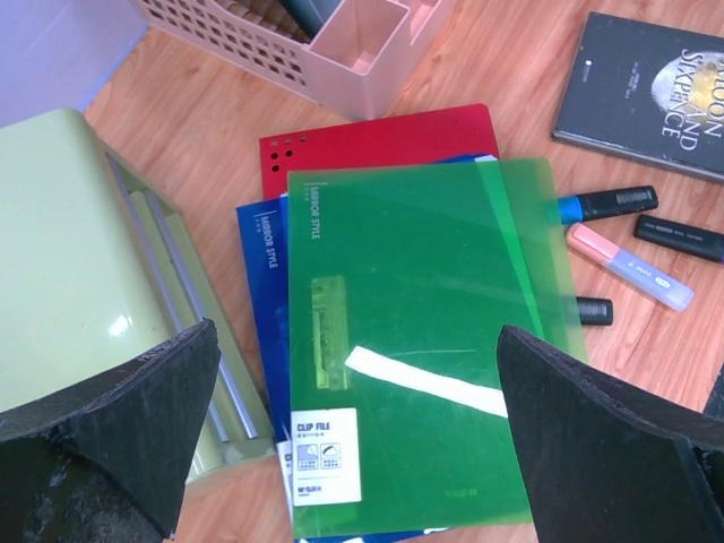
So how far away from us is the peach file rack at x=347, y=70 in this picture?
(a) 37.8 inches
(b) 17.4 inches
(b) 17.4 inches
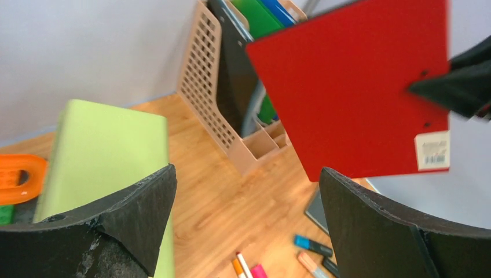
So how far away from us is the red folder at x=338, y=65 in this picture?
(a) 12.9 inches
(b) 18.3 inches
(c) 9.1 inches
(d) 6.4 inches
(a) 12.9 inches
